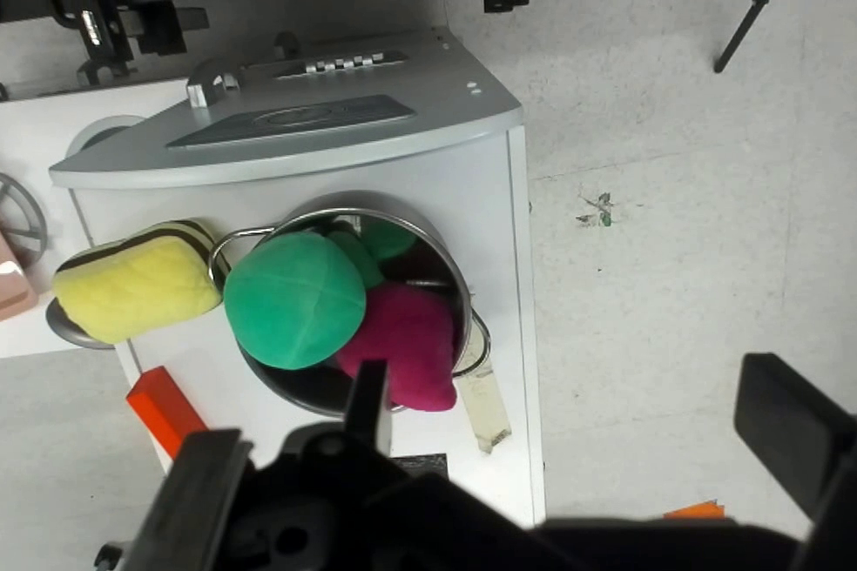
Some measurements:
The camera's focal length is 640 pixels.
Operator: To pick up the yellow plush located at x=133, y=285, how wide is it across?
Robot: approximately 0.047 metres
Operator: Would the green plush toy located at x=296, y=301 make it through a 0.044 metres-wide passage? Return a boolean.
Robot: false
Operator: Of the two, the green plush toy located at x=296, y=301 and the silver pot located at x=315, y=386, which is closest to the camera?
Robot: the green plush toy
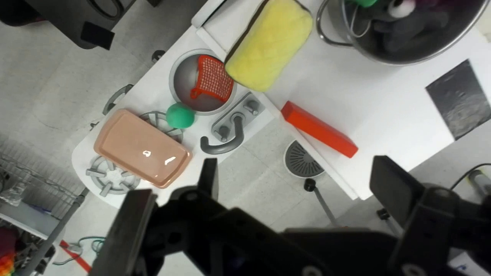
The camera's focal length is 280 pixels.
Operator: To pick up the green plush ball located at x=179, y=112, how wide is it across?
Robot: approximately 0.065 metres
Operator: Of the two, the silver pot located at x=425, y=47 and the green plush ball located at x=179, y=112, which is closest to the camera?
Robot: the silver pot
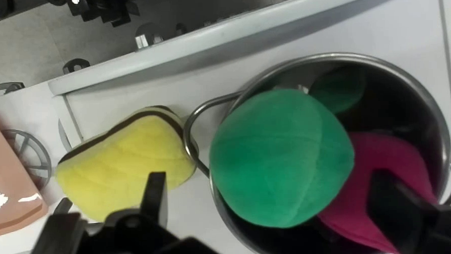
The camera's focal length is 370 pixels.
Operator: Of the two, the silver pot located at x=403, y=114 and the green plush ball located at x=282, y=148, which is closest to the camera?
Robot: the green plush ball
